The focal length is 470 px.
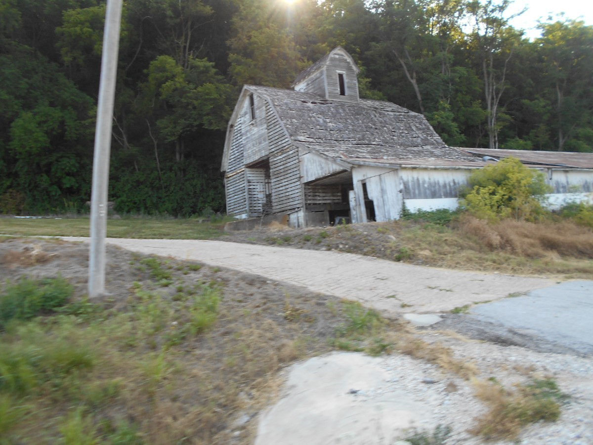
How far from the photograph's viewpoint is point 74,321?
5535 millimetres

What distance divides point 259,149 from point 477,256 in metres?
13.6

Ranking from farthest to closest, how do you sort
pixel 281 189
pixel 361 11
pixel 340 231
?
pixel 361 11
pixel 281 189
pixel 340 231

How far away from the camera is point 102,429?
394 centimetres

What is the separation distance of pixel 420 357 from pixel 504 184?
12.6 metres

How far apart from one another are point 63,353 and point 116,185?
29.6 metres

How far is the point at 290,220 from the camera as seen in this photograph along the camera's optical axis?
2108 centimetres

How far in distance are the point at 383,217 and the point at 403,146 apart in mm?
8135

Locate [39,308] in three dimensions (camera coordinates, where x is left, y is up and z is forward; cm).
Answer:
(315, -106, 575)

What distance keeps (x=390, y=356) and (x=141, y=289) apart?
3665 mm

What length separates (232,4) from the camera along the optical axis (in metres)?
34.5

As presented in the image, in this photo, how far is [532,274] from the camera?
11031mm

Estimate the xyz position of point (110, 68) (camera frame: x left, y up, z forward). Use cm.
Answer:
(252, 207, 634)

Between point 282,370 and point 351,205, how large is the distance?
40.6 ft

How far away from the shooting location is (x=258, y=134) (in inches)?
917

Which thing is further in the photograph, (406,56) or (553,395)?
(406,56)

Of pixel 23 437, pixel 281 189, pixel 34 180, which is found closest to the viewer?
pixel 23 437

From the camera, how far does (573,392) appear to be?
4160 mm

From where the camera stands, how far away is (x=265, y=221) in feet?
69.4

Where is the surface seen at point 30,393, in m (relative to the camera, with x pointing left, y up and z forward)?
(2.35, -1.51, 4.14)

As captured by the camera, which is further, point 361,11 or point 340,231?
point 361,11

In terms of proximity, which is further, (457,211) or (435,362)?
(457,211)

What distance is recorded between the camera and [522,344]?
565 cm
